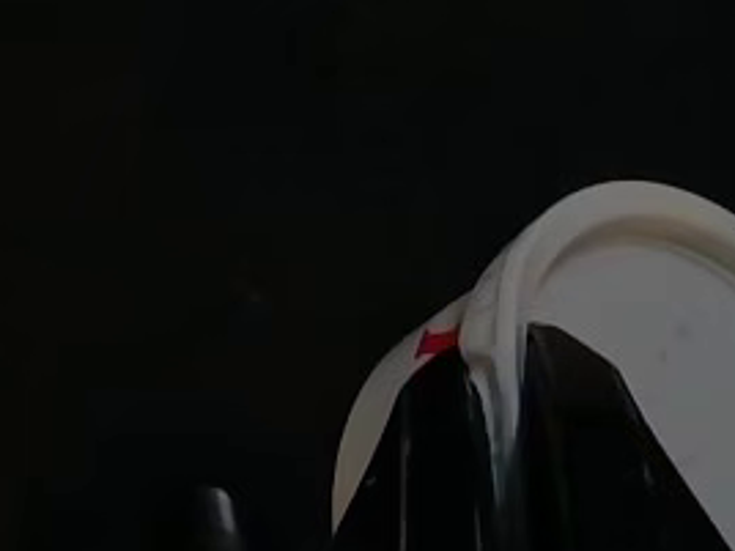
<question>What is the distance between point x=626, y=327 and point x=292, y=91, measured point to point? Use centimetres. Number only.</question>
<answer>56.3</answer>
<question>What is the distance between point x=596, y=522 and point x=514, y=113, measured point to point? Use centimetres. Number only.</question>
<answer>61.7</answer>
<question>What is the distance between point x=102, y=412 and point x=45, y=220, measured point to point? Use centimetres. Number only.</question>
<answer>12.0</answer>
<question>Is point x=626, y=327 nearer to the point the photo was taken from than point x=292, y=91? Reply YES or NO.</question>
<answer>YES</answer>
